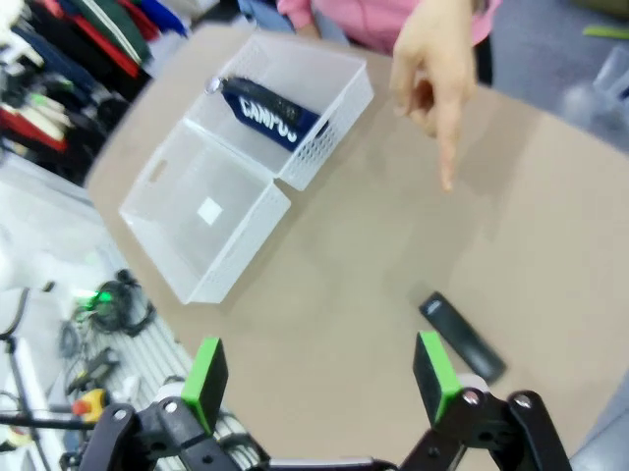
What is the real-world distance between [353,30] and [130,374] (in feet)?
3.11

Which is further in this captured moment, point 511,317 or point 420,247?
point 420,247

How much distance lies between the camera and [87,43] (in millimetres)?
1345

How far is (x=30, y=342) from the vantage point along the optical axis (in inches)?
66.70

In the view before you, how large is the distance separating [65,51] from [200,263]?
5.295 ft

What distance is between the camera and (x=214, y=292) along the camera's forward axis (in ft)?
1.66

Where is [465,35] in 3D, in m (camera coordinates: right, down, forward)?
(0.138, -0.190, 0.269)

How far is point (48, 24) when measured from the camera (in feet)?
3.70

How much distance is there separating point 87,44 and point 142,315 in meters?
1.49

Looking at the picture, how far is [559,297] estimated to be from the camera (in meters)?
0.33

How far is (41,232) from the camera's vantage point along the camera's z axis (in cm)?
159.0

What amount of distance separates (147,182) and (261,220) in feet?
0.95

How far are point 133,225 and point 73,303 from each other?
473 millimetres

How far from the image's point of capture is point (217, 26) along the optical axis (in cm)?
83.2

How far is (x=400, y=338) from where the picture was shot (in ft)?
1.32

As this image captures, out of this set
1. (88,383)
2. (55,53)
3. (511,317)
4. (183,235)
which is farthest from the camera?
(55,53)

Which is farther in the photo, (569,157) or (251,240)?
(251,240)

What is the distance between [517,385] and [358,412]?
19.1 cm

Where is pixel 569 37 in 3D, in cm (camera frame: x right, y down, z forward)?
(130.0, -104.7, 126.4)

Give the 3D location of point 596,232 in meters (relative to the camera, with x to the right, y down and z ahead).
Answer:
(0.331, -0.012, 0.328)

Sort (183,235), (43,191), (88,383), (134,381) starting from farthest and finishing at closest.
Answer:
(43,191)
(88,383)
(134,381)
(183,235)

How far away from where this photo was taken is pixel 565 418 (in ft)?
0.94
